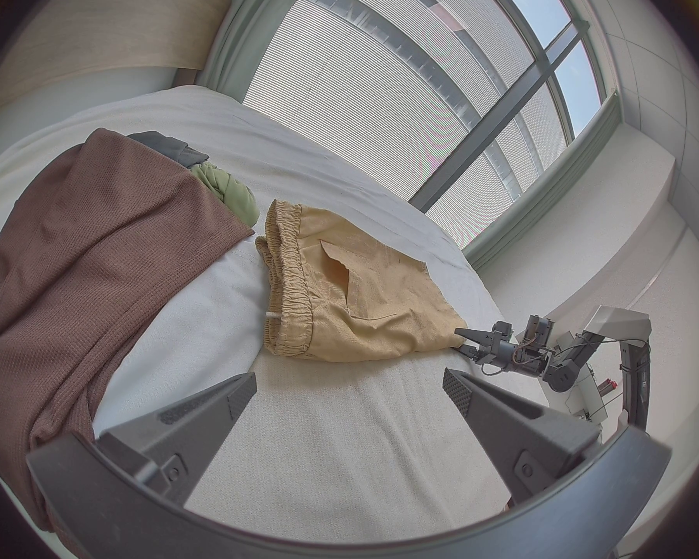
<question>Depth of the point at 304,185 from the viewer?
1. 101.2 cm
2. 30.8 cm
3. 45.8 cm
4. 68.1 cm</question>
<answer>3. 45.8 cm</answer>
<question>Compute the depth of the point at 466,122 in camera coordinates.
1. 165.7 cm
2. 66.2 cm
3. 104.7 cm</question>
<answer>3. 104.7 cm</answer>
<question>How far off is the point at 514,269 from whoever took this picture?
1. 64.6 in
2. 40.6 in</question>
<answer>1. 64.6 in</answer>
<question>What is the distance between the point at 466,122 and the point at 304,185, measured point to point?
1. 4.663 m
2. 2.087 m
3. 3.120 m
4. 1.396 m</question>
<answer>4. 1.396 m</answer>
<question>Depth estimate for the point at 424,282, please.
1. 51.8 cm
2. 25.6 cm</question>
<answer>1. 51.8 cm</answer>
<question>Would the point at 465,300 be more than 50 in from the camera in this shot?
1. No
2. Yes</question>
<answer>1. No</answer>
